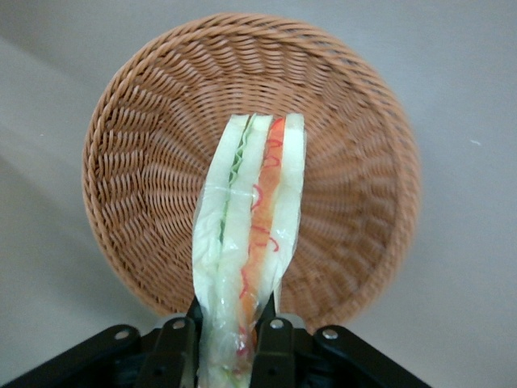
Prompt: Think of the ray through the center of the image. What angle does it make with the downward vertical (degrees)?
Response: 16°.

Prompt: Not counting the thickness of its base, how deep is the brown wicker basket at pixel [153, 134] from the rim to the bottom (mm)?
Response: 44 mm.

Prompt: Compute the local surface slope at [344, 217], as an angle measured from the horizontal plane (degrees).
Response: 11°.

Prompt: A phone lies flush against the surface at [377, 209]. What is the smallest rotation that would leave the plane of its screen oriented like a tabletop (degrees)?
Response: 59°.

